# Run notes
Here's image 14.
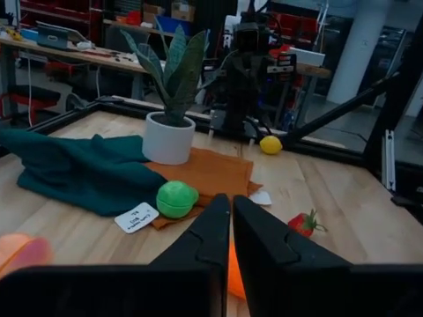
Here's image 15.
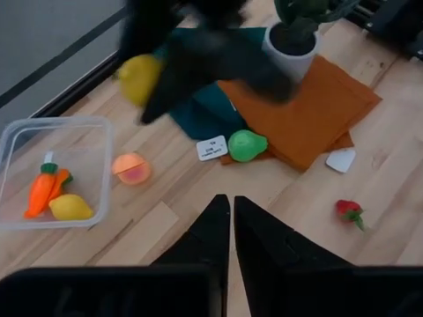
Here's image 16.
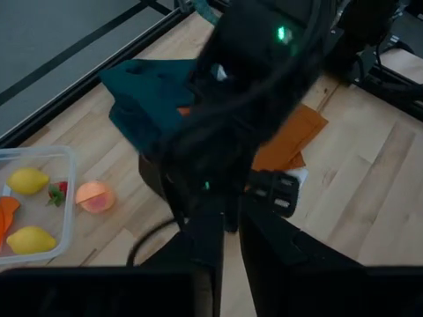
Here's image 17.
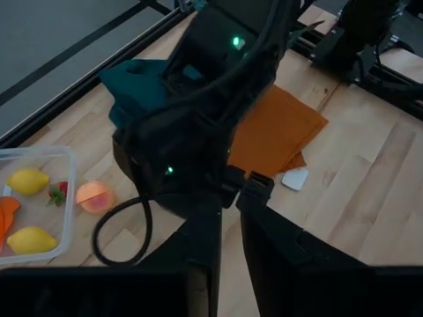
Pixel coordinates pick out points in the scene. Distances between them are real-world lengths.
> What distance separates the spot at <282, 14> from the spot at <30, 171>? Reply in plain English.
Taking depth into account, the spot at <282, 14> and the spot at <30, 171> are 43.1 centimetres apart.
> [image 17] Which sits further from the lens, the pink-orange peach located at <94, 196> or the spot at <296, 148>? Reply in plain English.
Between the spot at <296, 148> and the pink-orange peach located at <94, 196>, the greater distance from the camera belongs to the spot at <296, 148>.
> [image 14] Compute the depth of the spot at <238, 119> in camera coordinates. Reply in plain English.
Along the camera's viewing axis, the spot at <238, 119> is 74.9 centimetres out.
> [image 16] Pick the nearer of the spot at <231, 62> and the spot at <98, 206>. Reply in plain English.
Out of the spot at <231, 62> and the spot at <98, 206>, closest to the camera is the spot at <231, 62>.
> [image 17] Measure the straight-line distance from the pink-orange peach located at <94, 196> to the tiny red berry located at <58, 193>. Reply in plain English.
The estimated distance from the tiny red berry located at <58, 193> to the pink-orange peach located at <94, 196> is 7.5 centimetres.
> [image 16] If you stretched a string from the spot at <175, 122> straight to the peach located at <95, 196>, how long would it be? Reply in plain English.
Measured in 3D, the distance from the spot at <175, 122> to the peach located at <95, 196> is 19.1 centimetres.
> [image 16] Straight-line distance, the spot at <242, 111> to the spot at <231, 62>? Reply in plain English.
distance from the spot at <242, 111> to the spot at <231, 62> is roughly 3.8 centimetres
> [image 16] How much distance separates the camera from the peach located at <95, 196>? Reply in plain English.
Measured from the camera, the peach located at <95, 196> is 43.0 centimetres away.
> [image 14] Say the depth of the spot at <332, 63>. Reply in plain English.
The distance between the lens and the spot at <332, 63> is 483.0 centimetres.
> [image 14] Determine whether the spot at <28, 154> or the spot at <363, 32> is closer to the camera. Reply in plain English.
Weighing the spot at <28, 154> against the spot at <363, 32> for camera distance, the nearer is the spot at <28, 154>.
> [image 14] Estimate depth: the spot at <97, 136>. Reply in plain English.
The spot at <97, 136> lies at roughly 52.9 centimetres from the camera.
